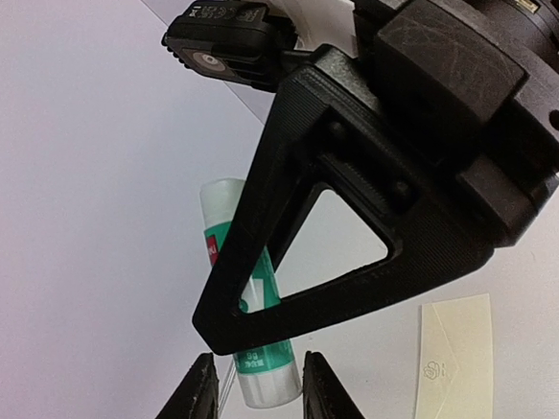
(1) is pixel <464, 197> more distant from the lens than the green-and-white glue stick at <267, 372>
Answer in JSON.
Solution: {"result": false}
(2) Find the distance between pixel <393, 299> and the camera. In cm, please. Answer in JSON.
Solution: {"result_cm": 7.0}
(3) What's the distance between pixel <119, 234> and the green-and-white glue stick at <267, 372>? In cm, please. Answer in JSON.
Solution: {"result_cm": 54.7}
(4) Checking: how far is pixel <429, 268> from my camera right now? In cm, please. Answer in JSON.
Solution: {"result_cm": 6.5}
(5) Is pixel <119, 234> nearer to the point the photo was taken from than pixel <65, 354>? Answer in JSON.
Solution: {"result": false}
